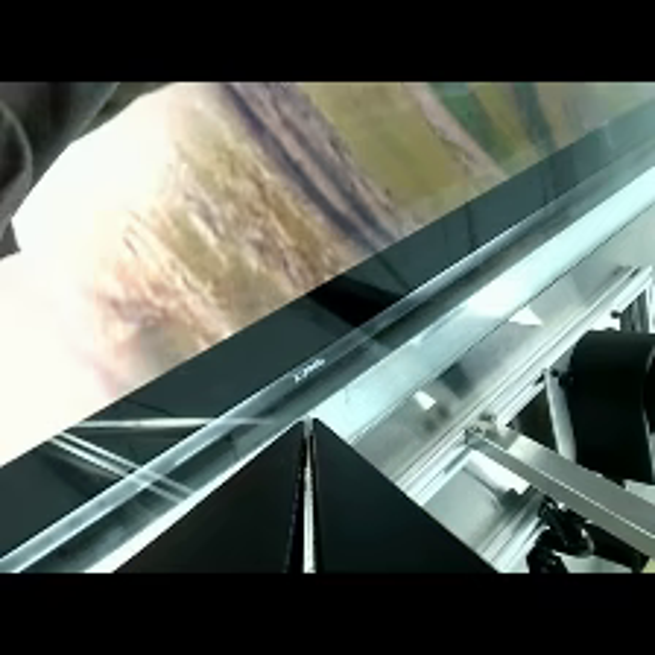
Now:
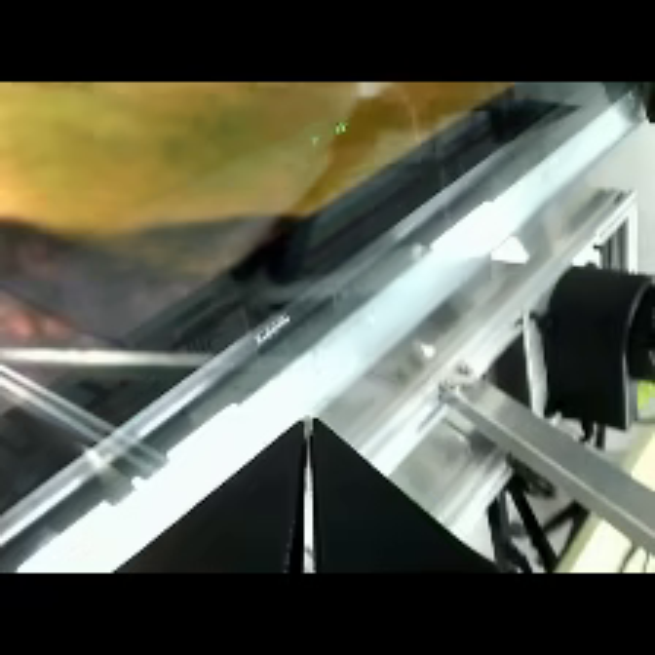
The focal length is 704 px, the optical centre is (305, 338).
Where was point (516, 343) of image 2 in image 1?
[539, 399]
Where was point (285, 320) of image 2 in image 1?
[320, 362]
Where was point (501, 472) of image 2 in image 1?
[534, 525]
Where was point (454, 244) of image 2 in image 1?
[474, 303]
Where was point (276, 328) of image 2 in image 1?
[312, 369]
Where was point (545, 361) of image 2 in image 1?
[570, 418]
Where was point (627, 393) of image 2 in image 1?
[650, 445]
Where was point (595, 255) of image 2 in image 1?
[614, 322]
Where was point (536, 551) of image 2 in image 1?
hidden
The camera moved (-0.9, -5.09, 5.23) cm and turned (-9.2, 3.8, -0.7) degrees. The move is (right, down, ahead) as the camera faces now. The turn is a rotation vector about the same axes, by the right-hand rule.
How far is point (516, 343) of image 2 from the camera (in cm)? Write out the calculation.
In image 1: (539, 399)
Lens distortion: small
Corrected for the turn = (539, 399) rotated by (9.2, -3.8, 0.7) degrees = (488, 288)
Parallax in y = 288 - 343 = -55 px
Pixels from centre = 288 - 338 = -50 px
Depth = (focal length * move down - pixels from centre * move ahead) / parallax = (704 * (-5.09) - (-50) * 5.23) / (-55) = (-3583.36 - (-261.5)) / (-55) = -3321.86 / (-55) = 60.4 cm
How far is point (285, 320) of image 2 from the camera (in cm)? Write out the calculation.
In image 1: (320, 362)
Lens distortion: small
Corrected for the turn = (320, 362) rotated by (9.2, -3.8, 0.7) degrees = (274, 248)
Parallax in y = 248 - 320 = -72 px
Pixels from centre = 248 - 338 = -90 px
Depth = (focal length * move down - pixels from centre * move ahead) / parallax = (704 * (-5.09) - (-90) * 5.23) / (-72) = (-3583.36 - (-470.7)) / (-72) = -3112.66 / (-72) = 43.2 cm
